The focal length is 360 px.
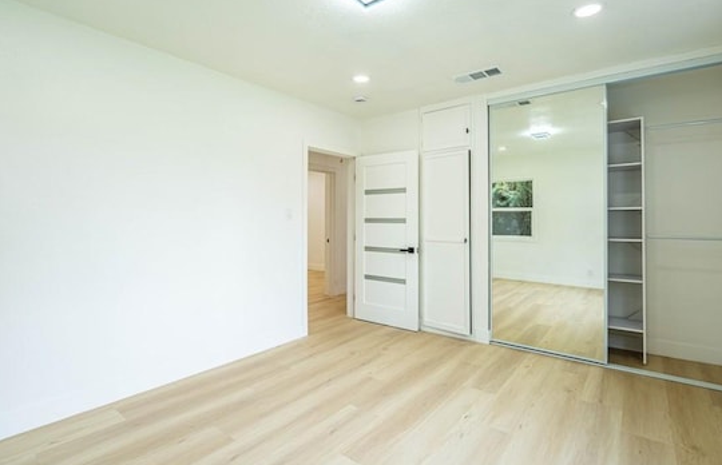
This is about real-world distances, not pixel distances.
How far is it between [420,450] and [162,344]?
2.18m

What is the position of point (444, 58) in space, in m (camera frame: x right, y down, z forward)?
(0.72, -1.50, 3.00)

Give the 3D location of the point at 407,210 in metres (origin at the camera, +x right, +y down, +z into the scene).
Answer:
(0.57, -0.29, 4.46)

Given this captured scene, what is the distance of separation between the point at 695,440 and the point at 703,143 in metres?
2.63

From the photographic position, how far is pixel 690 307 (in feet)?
11.3

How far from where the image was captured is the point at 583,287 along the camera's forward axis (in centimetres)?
381

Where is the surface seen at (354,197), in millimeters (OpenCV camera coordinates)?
(-84, -503, 4950)

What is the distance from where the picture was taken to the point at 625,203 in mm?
3676

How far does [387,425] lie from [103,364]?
209cm

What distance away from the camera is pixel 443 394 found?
2842 mm

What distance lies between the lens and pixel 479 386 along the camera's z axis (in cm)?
297

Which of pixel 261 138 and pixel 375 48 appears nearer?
pixel 375 48

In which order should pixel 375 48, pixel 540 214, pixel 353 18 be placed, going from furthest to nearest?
pixel 540 214
pixel 375 48
pixel 353 18

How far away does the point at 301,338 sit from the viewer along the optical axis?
4.13 metres

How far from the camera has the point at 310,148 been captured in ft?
14.1

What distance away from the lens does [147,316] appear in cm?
289

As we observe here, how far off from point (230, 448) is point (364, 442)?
0.79m

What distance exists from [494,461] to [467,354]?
64.6 inches

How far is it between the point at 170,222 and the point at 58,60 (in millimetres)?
1337

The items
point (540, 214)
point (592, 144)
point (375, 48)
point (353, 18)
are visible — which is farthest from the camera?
point (540, 214)

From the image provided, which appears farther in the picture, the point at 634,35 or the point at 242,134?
the point at 242,134

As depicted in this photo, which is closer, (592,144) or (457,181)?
(592,144)

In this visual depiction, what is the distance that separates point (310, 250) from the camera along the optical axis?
9.53 metres
